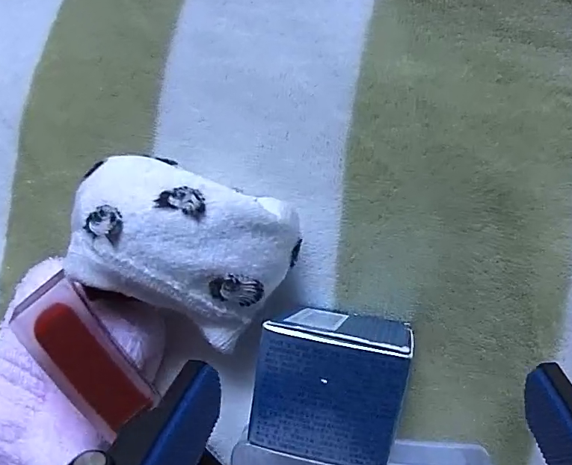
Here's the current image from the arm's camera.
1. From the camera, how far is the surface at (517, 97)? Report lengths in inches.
Maybe 5.5 in.
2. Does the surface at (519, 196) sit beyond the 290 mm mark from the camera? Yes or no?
No
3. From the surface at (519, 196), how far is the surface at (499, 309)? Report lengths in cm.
The distance is about 3.9 cm.
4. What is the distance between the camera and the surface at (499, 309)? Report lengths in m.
It's 0.139 m away.
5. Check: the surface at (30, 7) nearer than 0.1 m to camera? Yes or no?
No
